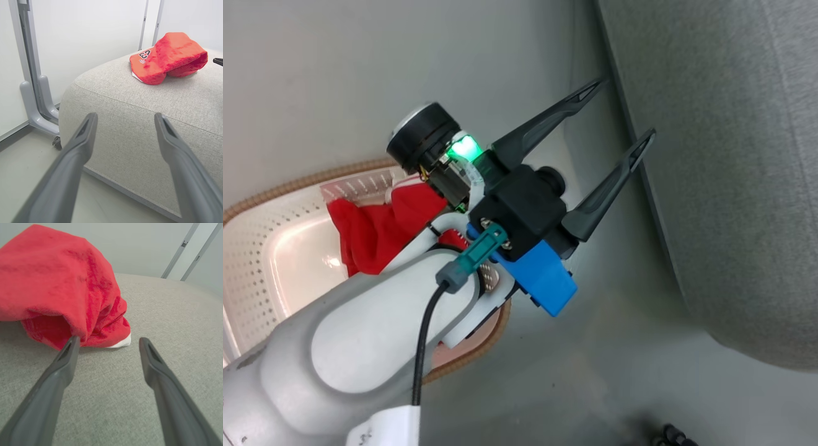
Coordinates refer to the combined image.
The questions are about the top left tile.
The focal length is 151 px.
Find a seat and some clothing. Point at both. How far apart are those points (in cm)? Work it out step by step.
Seat: at (210, 123), depth ≈ 26.4 cm
Clothing: at (173, 52), depth ≈ 31.5 cm
Gap across the image ≈ 15.2 cm
Depth gap = 31.5 - 26.4 = 5.1 cm
Straight-line distance = √(gap across the image² + depth gap²) = √(15.2² + 5.1²) = 16.0 cm
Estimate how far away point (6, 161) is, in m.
0.516
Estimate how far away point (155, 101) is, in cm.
30.2
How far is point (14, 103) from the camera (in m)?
0.527
